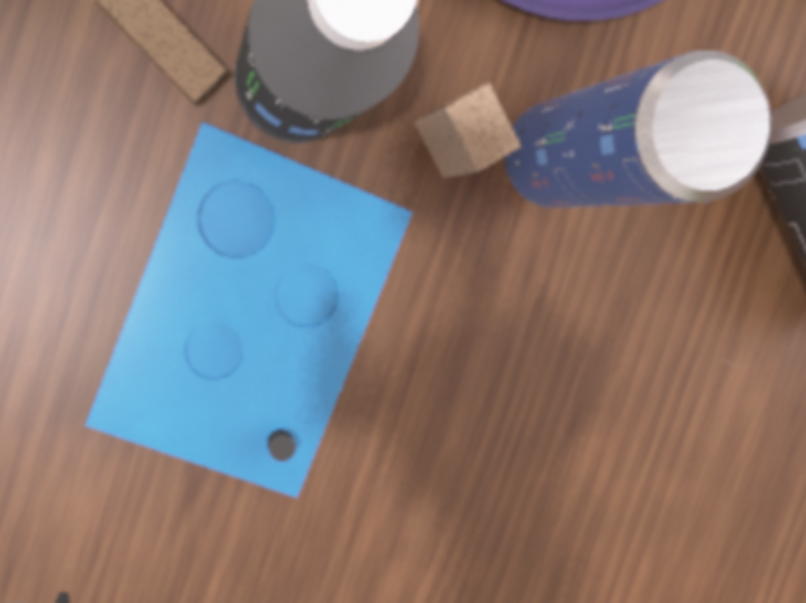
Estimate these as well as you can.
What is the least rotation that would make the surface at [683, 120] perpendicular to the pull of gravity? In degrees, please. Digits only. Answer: 0
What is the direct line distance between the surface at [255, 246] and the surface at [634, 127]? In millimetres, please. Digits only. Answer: 182
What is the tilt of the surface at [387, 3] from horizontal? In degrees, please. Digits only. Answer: 0
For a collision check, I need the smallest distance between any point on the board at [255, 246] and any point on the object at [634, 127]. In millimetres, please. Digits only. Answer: 54
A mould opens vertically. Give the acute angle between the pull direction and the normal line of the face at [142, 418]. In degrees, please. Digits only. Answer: 0
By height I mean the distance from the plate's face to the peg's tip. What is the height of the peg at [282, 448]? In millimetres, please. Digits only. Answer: 12
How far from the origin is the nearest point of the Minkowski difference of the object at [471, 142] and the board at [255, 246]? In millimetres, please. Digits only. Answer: 25
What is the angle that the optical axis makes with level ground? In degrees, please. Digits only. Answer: 75
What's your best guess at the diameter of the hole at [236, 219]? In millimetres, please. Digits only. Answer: 36
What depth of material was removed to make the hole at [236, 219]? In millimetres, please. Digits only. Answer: 6
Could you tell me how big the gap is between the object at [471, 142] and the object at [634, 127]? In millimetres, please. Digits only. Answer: 11
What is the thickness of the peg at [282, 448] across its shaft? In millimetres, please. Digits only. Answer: 13
